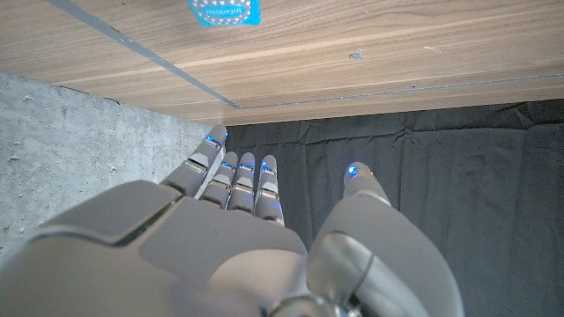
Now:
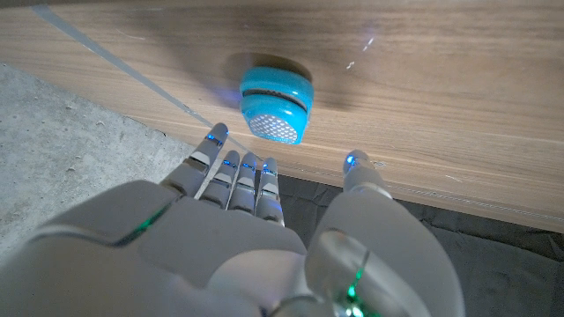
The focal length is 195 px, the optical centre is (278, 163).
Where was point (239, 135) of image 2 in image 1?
[197, 66]
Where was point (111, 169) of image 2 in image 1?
[67, 151]
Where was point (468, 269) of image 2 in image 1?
[449, 160]
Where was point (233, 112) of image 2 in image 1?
[175, 16]
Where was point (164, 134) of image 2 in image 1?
[117, 102]
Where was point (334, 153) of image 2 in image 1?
[306, 57]
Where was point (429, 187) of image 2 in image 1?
[408, 79]
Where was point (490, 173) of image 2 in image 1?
[470, 19]
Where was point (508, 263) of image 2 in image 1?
[482, 145]
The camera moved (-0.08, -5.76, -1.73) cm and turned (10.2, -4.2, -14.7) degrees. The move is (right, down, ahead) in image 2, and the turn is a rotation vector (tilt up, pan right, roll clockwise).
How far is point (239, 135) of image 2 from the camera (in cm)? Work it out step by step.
Match in image 1: (197, 66)
Lens distortion: small, but non-square pixels can throw off triangulation
Estimated depth: about 33.0 cm
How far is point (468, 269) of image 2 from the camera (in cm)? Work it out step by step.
Match in image 1: (449, 160)
Lens distortion: small, but non-square pixels can throw off triangulation
Estimated depth: about 70.8 cm
